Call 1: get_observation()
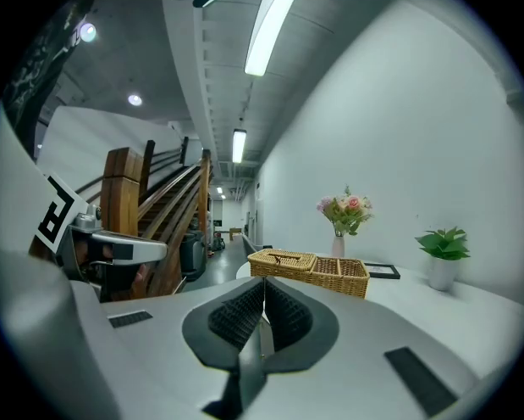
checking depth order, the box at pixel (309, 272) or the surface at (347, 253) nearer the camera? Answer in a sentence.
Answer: The box at pixel (309, 272) is the nearer one.
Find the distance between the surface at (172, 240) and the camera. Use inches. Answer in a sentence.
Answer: It's about 52.6 inches away.
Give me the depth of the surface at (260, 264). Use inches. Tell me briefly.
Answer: 13.5 inches from the camera.
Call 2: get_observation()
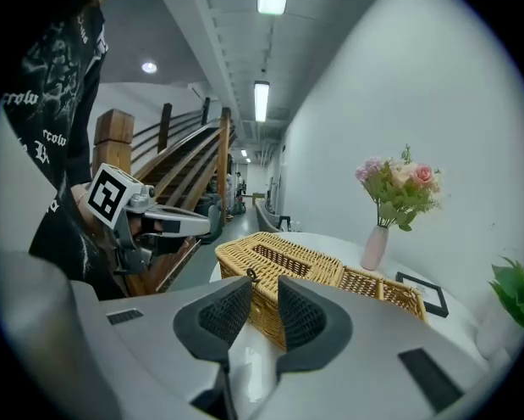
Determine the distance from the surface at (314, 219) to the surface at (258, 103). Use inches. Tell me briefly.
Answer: 83.9 inches
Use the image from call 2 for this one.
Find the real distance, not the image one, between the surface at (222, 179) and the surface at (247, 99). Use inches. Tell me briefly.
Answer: About 70.6 inches apart.
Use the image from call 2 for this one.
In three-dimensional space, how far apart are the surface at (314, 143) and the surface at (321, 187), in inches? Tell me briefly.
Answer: Somewhere around 22.3 inches.
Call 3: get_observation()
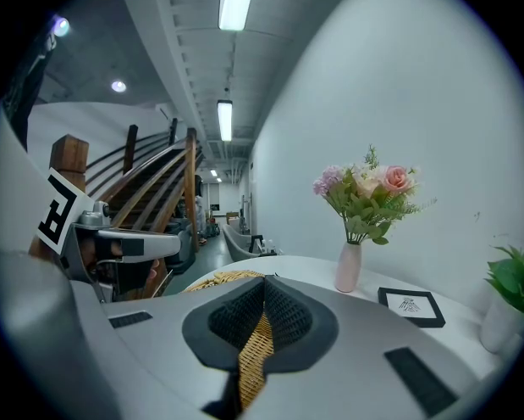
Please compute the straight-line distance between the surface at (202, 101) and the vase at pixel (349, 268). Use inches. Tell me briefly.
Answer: approx 111.6 inches
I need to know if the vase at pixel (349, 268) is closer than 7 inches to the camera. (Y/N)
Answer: N
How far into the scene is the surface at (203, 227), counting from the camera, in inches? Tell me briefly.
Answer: 118.0 inches.
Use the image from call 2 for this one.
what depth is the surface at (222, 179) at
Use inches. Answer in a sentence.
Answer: The depth is 98.7 inches.
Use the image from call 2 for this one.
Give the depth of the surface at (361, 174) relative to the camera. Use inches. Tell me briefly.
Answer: Maybe 10.8 inches.
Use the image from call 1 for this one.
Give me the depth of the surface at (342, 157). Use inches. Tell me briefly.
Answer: Looks like 29.6 inches.
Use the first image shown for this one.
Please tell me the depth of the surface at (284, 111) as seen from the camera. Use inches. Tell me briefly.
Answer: Looks like 70.4 inches.
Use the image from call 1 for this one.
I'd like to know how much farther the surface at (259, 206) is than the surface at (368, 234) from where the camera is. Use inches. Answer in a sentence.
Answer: My estimate is 113.9 inches.
